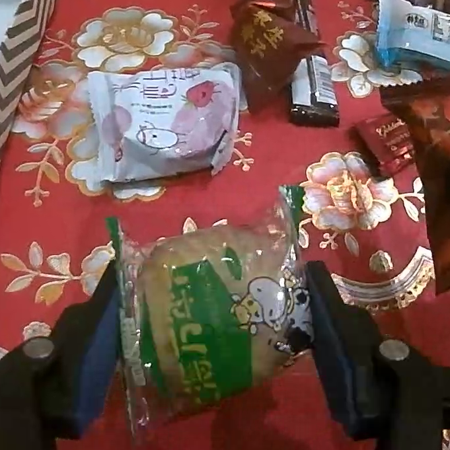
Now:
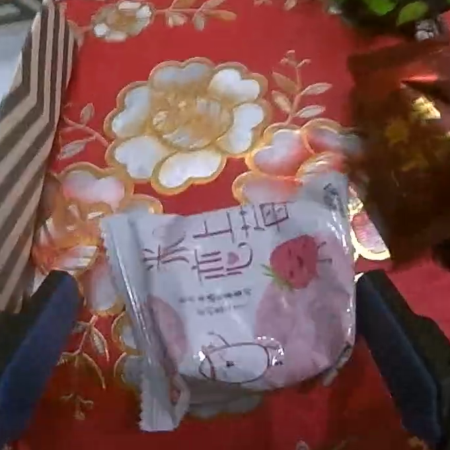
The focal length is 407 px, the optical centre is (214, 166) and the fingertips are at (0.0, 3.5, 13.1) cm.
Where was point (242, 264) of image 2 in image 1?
[170, 93]
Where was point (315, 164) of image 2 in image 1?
[204, 62]
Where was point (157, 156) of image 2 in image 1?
[104, 56]
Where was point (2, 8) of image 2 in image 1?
out of view
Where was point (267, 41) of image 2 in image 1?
out of view
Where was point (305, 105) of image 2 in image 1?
[200, 33]
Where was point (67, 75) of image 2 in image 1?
[50, 12]
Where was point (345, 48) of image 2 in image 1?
[232, 4]
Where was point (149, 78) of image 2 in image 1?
[102, 16]
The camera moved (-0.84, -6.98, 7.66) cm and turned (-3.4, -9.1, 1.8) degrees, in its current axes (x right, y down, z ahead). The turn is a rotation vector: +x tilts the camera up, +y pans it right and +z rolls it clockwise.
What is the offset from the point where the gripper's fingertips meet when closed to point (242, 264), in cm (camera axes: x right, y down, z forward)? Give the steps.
Same point in image 1: (170, 93)
Lens distortion: small
Corrected for the turn = (170, 93) rotated by (3.4, 9.1, -1.8) degrees = (232, 69)
Parallax in y = 69 − 264 = -195 px
Pixels from centre = 69 − 166 = -97 px
Depth = (focal length × move down − pixels from centre × move ahead) / parallax = (407 × (-6.98) − (-97) × 7.66) / (-195) = (-2840.86 − (-743.02)) / (-195) = -2097.84 / (-195) = 10.8 cm
Right of the camera = (x − centre x) × depth / focal length = (242 − 214) × 10.8 / 407 = 0.7 cm
Down from the camera = (y − centre y) × depth / focal length = (264 − 166) × 10.8 / 407 = 2.6 cm
From the fingertips = (right, down, depth) − fingertips = (0.7, 2.6, 10.8) − (0.0, 3.5, 13.1) = (0.7, -0.9, -2.3) cm
If I closed now, would that point be between the fingertips? maybe
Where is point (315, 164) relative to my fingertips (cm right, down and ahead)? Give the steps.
Same point in image 1: (204, 62)
Lens distortion: small
Corrected for the turn = (204, 62) rotated by (3.4, 9.1, -1.8) degrees = (266, 34)
Parallax in y = 34 − 164 = -130 px
Pixels from centre = 34 − 166 = -132 px
Depth = (focal length × move down − pixels from centre × move ahead) / parallax = (407 × (-6.98) − (-132) × 7.66) / (-130) = (-2840.86 − (-1011.12)) / (-130) = -1829.74 / (-130) = 14.1 cm
Right of the camera = (x − centre x) × depth / focal length = (315 − 214) × 14.1 / 407 = 3.5 cm
Down from the camera = (y − centre y) × depth / focal length = (164 − 166) × 14.1 / 407 = -0.1 cm
From the fingertips = (right, down, depth) − fingertips = (3.5, -0.1, 14.1) − (0.0, 3.5, 13.1) = (3.5, -3.6, 1.0) cm
If I closed now, would that point be between the fingertips? no
